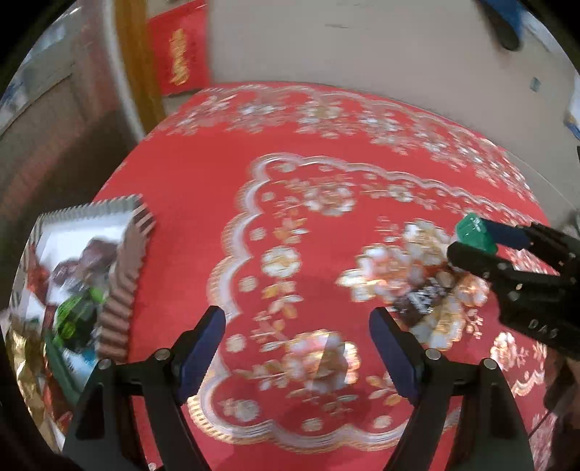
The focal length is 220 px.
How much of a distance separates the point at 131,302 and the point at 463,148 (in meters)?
0.557

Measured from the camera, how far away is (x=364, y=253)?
7.06 inches

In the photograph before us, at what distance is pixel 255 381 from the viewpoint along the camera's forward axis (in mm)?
125

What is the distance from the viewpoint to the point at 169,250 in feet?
0.561

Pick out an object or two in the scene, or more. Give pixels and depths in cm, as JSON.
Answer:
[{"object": "chevron-striped box", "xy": [123, 290], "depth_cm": 13.0}, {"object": "dark snack packet", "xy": [421, 301], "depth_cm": 15.0}]

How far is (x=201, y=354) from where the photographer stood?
0.262 ft

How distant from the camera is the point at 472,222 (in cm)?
14.1

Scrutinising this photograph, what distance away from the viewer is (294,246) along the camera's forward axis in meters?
0.179

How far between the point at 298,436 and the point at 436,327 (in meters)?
0.134

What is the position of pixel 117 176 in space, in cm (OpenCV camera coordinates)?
(-24.9, -10.2, 22.4)

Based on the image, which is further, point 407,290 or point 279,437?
point 407,290

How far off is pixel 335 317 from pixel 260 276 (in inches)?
2.47

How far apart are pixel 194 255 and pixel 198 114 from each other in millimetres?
286

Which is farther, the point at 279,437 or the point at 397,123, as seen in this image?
the point at 397,123

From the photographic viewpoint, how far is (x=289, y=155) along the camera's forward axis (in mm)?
242

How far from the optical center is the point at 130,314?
135 mm

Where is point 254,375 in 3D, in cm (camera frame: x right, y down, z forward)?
(-2.7, 8.3, 12.7)

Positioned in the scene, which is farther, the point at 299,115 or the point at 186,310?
the point at 299,115
